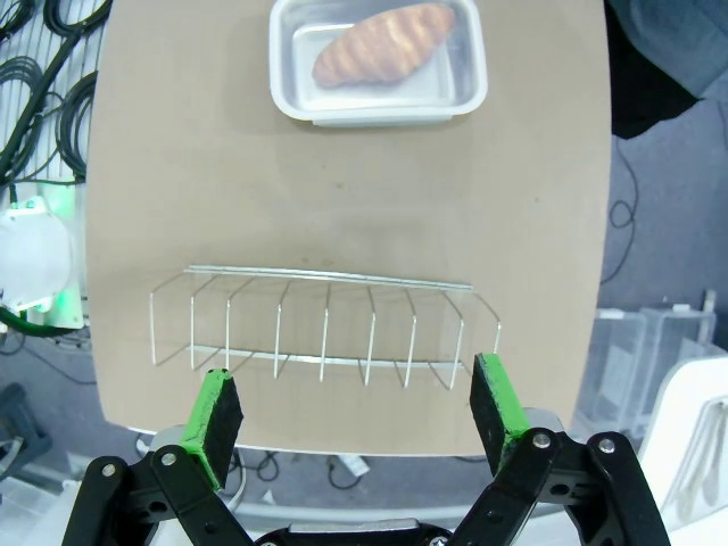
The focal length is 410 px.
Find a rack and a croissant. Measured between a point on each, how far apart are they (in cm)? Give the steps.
Rack: at (304, 295), depth ≈ 42.1 cm
Croissant: at (393, 42), depth ≈ 34.1 cm
Offset across the image ≈ 25.2 cm
Depth offset = 42.1 − 34.1 = 8.0 cm
Total distance = √(offset across the image² + depth offset²) = √(25.2² + 8.0²) = 26.4 cm
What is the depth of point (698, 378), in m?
0.480
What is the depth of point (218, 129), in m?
0.400
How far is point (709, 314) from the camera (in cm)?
132.4
